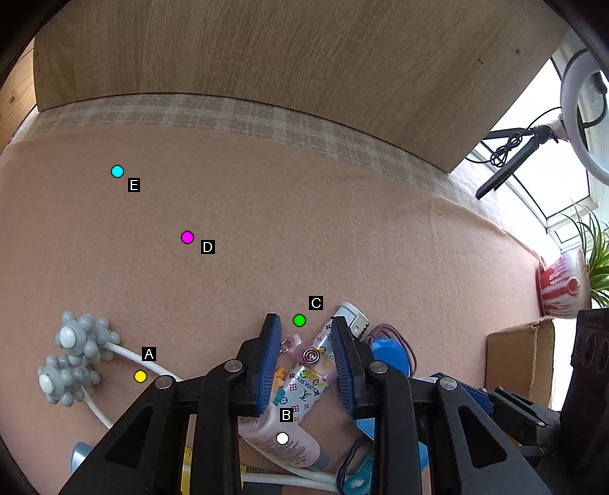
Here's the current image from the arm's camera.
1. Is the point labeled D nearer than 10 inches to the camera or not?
Yes.
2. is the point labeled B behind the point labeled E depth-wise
No.
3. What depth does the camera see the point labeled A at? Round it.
4 inches.
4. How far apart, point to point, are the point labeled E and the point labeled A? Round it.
approx 5 inches
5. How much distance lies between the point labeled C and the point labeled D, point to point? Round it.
roughly 3 inches
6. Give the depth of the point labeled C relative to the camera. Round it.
I'd say 5 inches.
